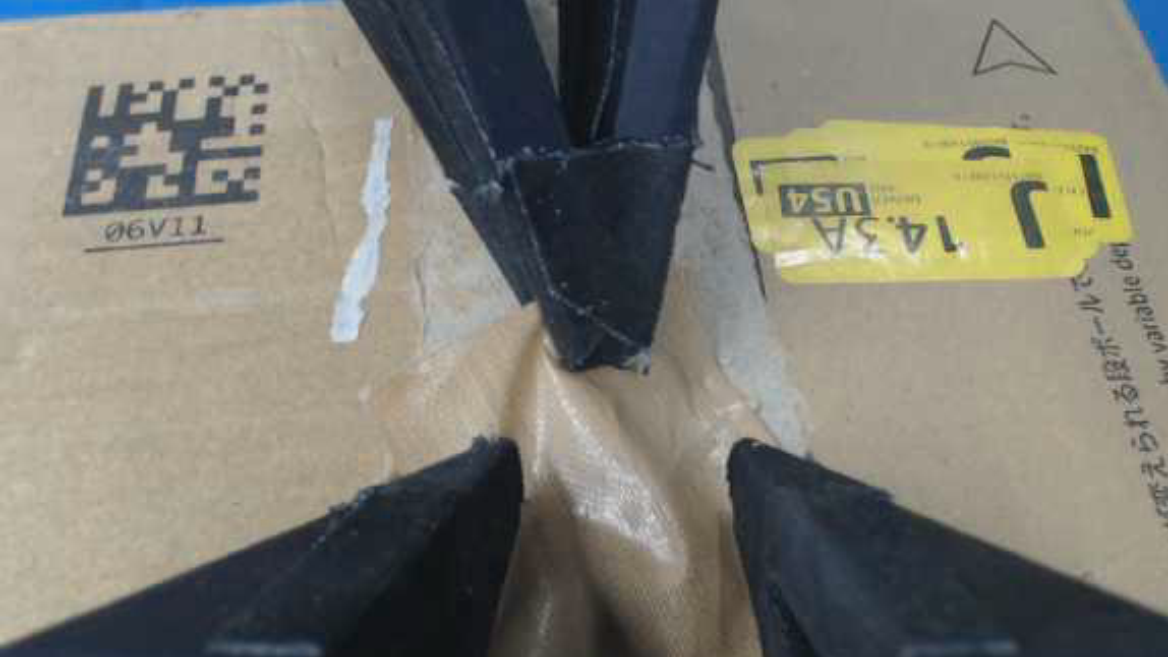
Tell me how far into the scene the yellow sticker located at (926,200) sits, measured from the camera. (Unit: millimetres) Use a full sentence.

From where the picture was taken, the yellow sticker located at (926,200) is about 204 mm away.

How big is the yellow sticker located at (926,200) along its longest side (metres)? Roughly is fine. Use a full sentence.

The longest measurement of the yellow sticker located at (926,200) is around 0.06 m.

